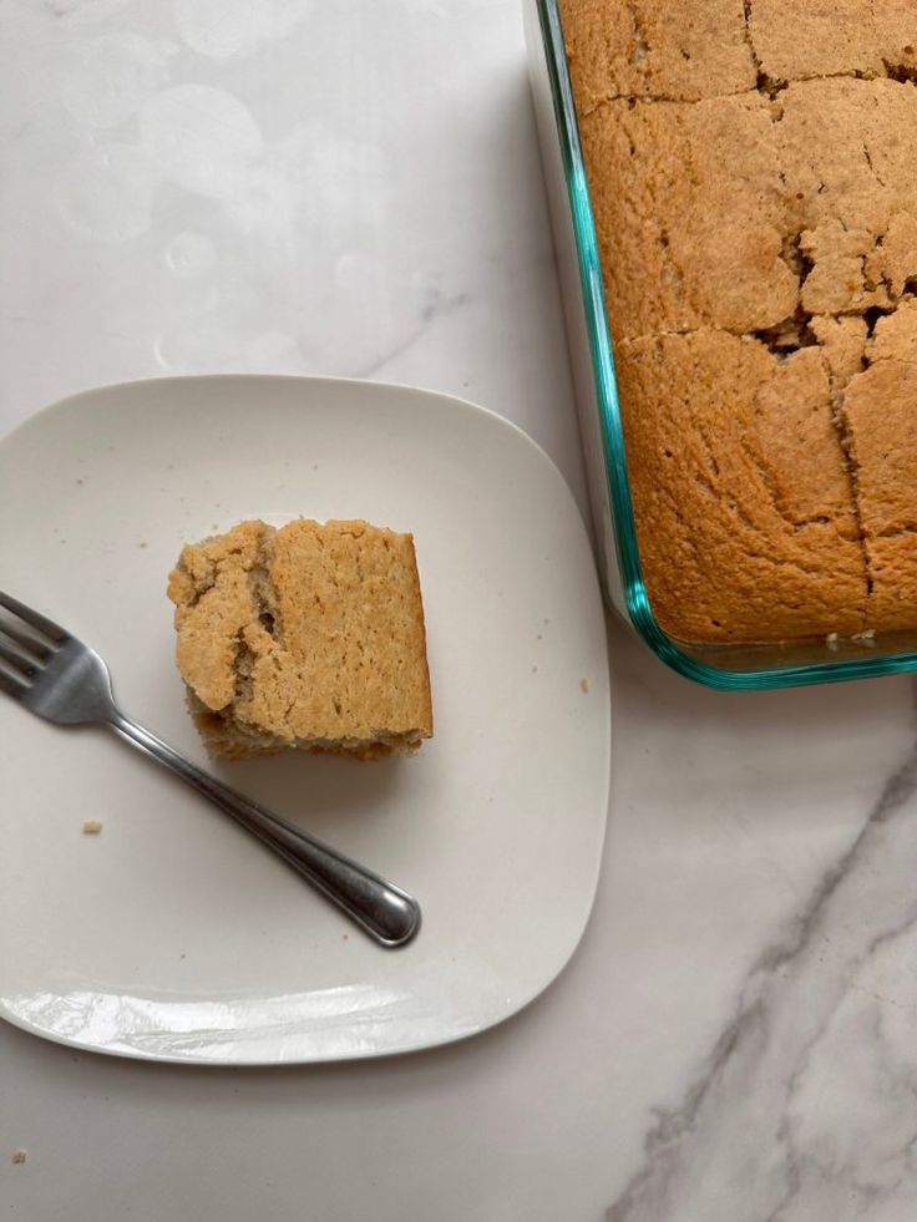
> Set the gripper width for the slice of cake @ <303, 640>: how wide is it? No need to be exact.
It measures about 73 millimeters.
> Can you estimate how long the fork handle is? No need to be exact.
It's 117 millimeters long.
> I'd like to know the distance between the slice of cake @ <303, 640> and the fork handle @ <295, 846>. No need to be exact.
roughly 69 millimeters
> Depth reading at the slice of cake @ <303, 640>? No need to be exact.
About 380 millimeters.
